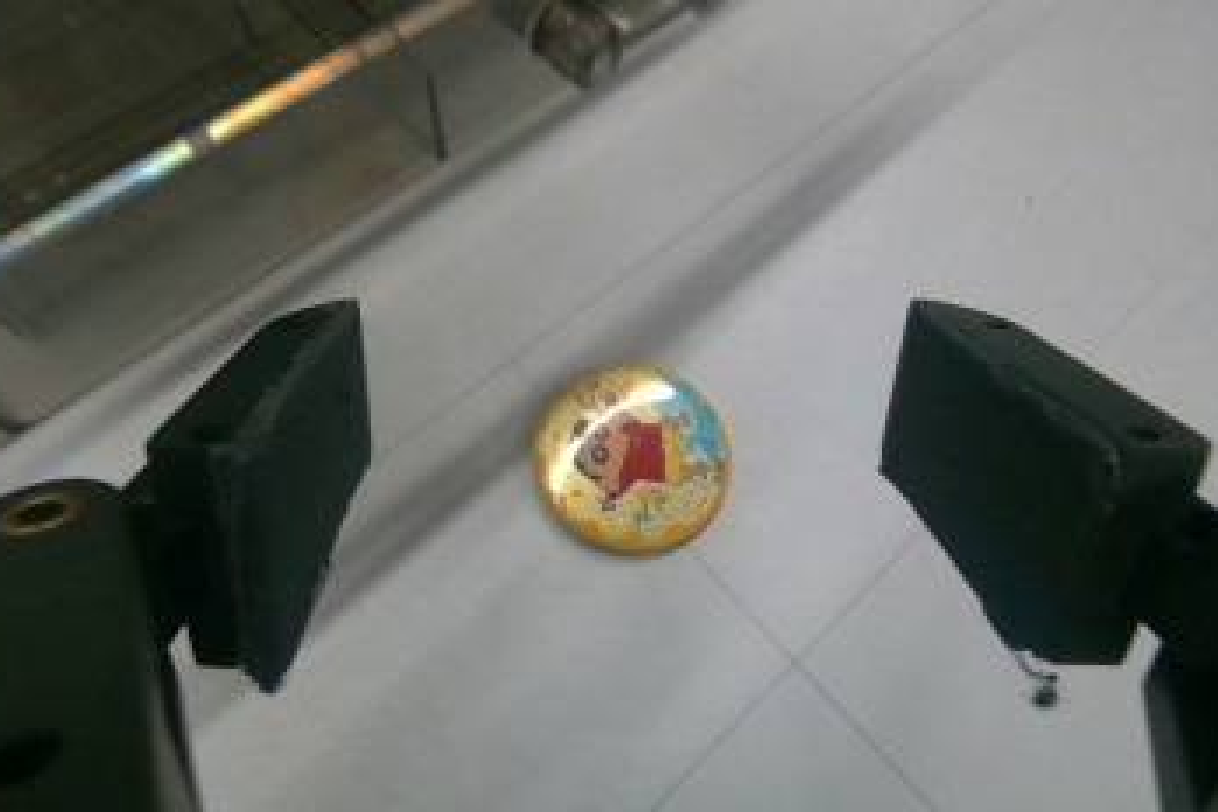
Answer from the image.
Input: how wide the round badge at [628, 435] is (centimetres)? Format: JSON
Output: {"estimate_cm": 4.2}
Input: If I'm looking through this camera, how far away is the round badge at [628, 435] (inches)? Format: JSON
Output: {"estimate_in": 6.6}
